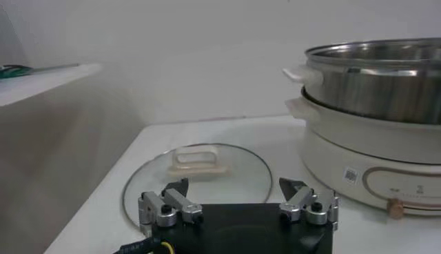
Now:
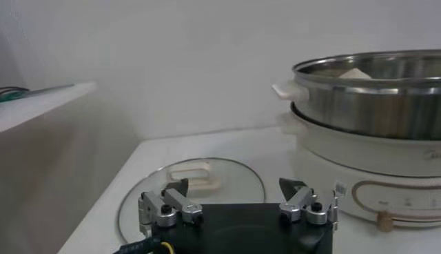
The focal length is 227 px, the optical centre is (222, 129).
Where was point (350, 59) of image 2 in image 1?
[364, 47]
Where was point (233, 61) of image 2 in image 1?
[242, 46]
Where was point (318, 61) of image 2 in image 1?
[331, 47]
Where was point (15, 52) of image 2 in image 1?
[19, 30]
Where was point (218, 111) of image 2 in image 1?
[224, 97]
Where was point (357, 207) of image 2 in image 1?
[368, 194]
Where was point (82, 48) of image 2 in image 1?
[87, 28]
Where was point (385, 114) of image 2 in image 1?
[403, 98]
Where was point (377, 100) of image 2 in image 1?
[396, 82]
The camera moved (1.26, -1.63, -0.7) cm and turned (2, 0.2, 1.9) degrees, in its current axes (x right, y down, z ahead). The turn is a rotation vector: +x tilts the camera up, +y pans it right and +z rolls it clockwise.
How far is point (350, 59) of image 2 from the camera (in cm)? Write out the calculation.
Same point in image 1: (364, 47)
Lens distortion: small
Corrected for the turn = (364, 47) rotated by (-2, -0.2, -1.9) degrees = (359, 51)
Parallax in x = 359 - 350 = 9 px, too small to triangulate
Estimated depth ~ 48.6 cm
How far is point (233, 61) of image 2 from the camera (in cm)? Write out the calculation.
Same point in image 1: (242, 46)
Lens distortion: small
Corrected for the turn = (242, 46) rotated by (-2, -0.2, -1.9) degrees = (238, 54)
Parallax in y = 54 - 61 = -7 px, too small to triangulate
Estimated depth ~ 65.5 cm
